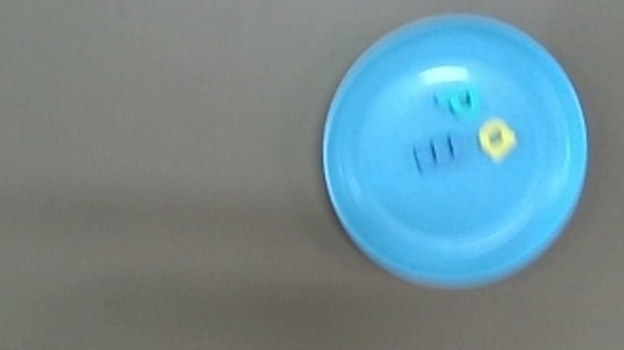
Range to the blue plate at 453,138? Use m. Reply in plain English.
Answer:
I'd estimate 0.553 metres.
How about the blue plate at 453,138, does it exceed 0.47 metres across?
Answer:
No
